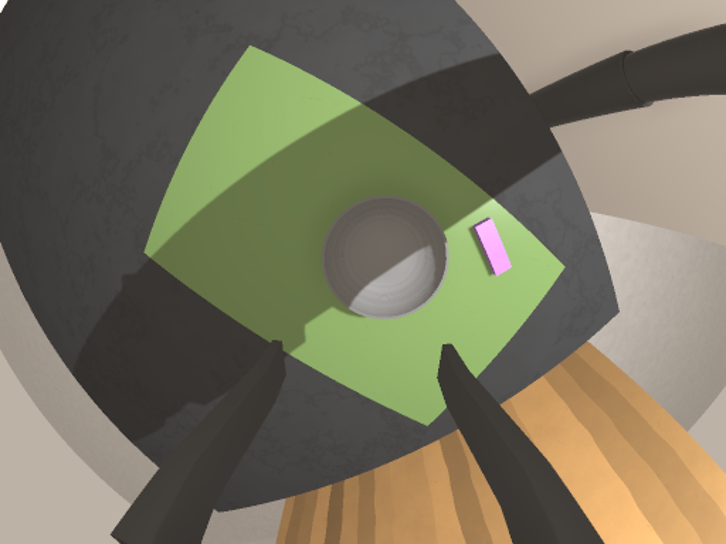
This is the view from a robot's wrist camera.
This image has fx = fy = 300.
| the bowl near (384, 257) range from camera | 33.4 centimeters |
| the surface at (423, 262) distance to camera | 33.1 centimeters |
| the surface at (173, 98) z distance from camera | 28.4 centimeters |
